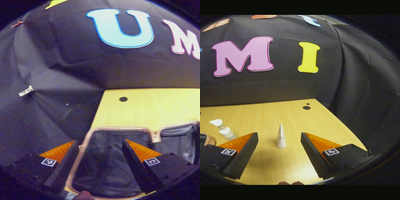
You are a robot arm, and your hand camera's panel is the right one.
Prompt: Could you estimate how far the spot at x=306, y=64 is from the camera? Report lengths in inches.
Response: ~23.8 inches

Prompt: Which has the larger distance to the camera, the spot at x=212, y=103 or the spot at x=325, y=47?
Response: the spot at x=325, y=47

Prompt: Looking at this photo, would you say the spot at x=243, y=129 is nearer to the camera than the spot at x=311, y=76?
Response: yep

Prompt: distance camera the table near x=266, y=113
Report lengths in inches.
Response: ~20.7 inches

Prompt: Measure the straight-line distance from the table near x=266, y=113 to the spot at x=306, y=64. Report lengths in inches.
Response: ~19.3 inches

